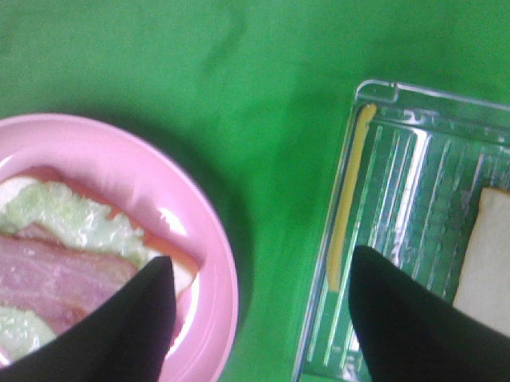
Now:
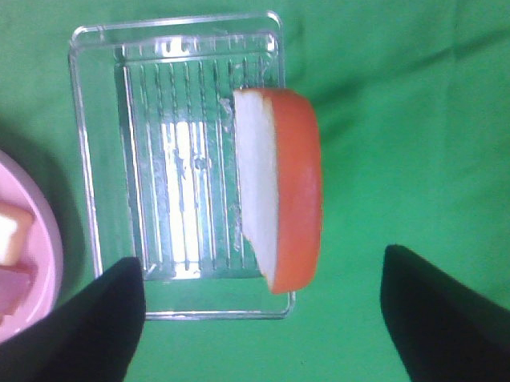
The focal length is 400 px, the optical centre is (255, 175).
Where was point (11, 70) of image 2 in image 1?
[225, 95]
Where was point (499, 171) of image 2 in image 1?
out of view
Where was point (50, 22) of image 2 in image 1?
[290, 53]
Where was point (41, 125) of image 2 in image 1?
[240, 165]
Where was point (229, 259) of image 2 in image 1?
hidden
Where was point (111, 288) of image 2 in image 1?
on the gripper
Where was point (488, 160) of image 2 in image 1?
out of view
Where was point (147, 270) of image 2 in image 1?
[310, 359]
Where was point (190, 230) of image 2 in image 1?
hidden
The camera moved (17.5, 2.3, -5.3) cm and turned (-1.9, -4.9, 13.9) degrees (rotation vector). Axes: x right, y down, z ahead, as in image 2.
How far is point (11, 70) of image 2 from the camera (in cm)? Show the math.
Match in image 1: (225, 95)
Lens distortion: small
Without the rotation = (225, 95) rotated by (1.9, 4.9, -13.9) degrees = (239, 87)
Parallax in x = 239 - 11 = 228 px
Pixels from centre = 239 - 255 = -16 px
Depth = (focal length * move right - pixels from centre * move ahead) / parallax = (400 * 17.5 - (-16) * (-5.3)) / 228 = (7000 - 84.8) / 228 = 6915.2 / 228 = 30.3 cm
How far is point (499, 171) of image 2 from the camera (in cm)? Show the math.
Match in image 1: out of view, so can't triangulate
Depth by eye: about 29.3 cm
